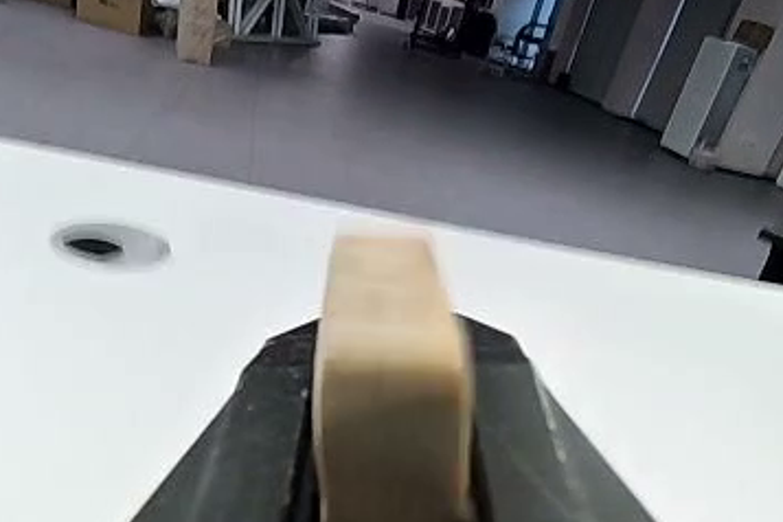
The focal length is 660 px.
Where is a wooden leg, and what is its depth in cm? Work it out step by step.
Pixel: (393, 384)
Edge pixels: (323, 507), (468, 507)
Size in the image = 468 - 323 = 145 px
Actual size ≈ 1.3 cm
Distance = focal length * actual size / size in the image = 660 * 1.3 / 145 = 5.9 cm
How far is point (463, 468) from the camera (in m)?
0.062
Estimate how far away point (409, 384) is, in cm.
5.9
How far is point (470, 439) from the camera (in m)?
0.068
